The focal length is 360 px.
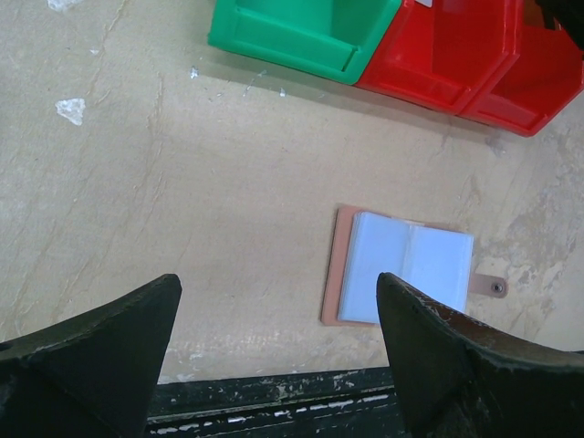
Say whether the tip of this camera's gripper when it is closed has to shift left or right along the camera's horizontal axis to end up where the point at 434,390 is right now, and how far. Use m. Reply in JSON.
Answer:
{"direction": "right", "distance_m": 0.043}

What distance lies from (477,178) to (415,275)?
14.6cm

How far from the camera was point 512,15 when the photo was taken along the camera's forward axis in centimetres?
29.5

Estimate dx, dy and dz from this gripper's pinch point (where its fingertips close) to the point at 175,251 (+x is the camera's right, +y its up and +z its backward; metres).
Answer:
(-0.078, 0.004, -0.105)

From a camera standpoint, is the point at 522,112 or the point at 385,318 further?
the point at 522,112

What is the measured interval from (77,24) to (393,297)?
0.254 m

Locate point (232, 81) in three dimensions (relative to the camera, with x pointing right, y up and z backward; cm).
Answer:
(-4.9, 10.8, -27.1)

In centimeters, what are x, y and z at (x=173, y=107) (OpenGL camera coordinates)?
(-8.8, 8.2, -25.2)

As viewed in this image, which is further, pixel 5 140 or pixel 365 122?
pixel 365 122

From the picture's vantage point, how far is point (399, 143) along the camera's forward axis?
0.345 metres

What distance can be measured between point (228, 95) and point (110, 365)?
0.224 m

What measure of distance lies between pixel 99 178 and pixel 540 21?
0.459 m

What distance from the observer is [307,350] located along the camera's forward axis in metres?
0.301

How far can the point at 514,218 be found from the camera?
16.75 inches

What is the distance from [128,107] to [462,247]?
1.026 feet

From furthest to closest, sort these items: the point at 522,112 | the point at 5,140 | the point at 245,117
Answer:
1. the point at 522,112
2. the point at 245,117
3. the point at 5,140

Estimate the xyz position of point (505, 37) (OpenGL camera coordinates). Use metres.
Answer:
(0.175, 0.154, -0.294)

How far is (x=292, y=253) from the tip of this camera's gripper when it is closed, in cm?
14.6

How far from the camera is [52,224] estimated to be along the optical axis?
220mm

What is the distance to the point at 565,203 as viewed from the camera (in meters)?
0.476

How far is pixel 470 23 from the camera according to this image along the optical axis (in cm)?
32.1

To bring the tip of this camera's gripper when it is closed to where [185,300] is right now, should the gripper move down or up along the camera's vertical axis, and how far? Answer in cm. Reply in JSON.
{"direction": "down", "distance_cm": 3.2}

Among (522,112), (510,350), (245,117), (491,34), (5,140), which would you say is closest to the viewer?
(510,350)

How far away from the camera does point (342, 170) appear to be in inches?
12.42

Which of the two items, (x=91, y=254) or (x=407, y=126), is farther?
(x=407, y=126)

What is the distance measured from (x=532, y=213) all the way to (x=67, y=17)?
508mm

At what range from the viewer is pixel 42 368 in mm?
66
